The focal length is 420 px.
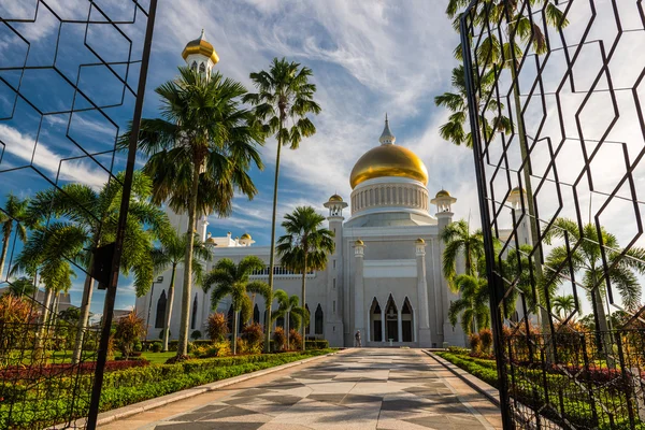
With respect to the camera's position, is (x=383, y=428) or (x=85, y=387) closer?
(x=383, y=428)

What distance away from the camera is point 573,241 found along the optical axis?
1520 cm

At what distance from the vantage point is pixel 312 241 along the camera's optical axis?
74.1ft

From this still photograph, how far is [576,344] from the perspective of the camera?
290 centimetres

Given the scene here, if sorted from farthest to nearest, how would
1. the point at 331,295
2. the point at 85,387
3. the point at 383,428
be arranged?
the point at 331,295, the point at 85,387, the point at 383,428

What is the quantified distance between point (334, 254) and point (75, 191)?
83.7 feet

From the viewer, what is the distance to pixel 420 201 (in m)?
39.7

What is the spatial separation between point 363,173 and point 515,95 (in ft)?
96.1

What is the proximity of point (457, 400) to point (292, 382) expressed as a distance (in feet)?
12.7

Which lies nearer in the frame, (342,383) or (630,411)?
(630,411)

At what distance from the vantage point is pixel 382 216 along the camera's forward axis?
125 feet

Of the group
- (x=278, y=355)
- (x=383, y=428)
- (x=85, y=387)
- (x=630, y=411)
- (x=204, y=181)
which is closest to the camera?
(x=630, y=411)

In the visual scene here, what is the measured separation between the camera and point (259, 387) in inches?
342

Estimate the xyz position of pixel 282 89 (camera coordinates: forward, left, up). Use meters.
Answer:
(18.73, 1.80, 5.58)

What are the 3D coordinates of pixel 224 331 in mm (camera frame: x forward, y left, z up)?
(19594, 4583, -5434)

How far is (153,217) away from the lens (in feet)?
42.0

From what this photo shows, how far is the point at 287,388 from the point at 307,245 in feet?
47.3

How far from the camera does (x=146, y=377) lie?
8.38 meters

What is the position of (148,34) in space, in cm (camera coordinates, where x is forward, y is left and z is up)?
(300, 124, 129)

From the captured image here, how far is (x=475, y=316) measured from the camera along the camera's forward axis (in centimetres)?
2020

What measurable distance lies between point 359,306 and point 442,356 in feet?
44.8

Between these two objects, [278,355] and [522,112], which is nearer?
[522,112]

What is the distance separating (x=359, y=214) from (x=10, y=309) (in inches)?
1242
